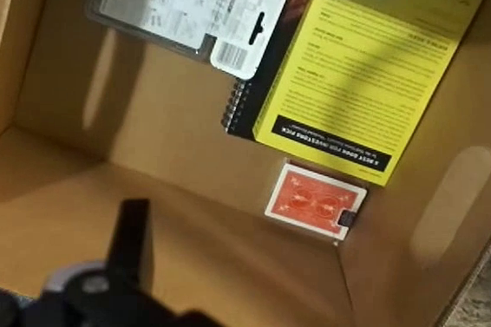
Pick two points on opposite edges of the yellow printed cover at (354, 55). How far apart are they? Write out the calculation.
Actual span ≈ 13.9 cm
Endpoints: (298, 30), (433, 91)
Span in the image = √((433 - 298)² + (91 - 30)²) = 148 px
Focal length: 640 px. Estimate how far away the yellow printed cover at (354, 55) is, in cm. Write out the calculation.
Distance = focal length × actual span / span in the image = 640 × 13.9 / 148 = 60.1 cm
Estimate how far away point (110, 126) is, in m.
0.662
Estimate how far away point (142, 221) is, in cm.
14.8
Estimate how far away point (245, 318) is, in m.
0.524
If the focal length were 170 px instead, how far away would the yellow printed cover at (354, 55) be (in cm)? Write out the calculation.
Distance = focal length × actual span / span in the image = 170 × 13.9 / 148 = 16.0 cm
